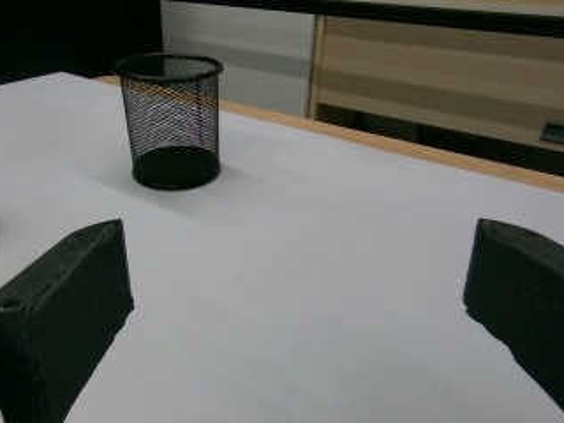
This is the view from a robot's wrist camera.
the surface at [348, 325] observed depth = 216 mm
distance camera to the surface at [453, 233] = 300 mm
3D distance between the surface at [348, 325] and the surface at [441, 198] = 182 mm
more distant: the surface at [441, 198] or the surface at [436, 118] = The surface at [436, 118]
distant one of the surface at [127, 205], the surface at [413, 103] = The surface at [413, 103]
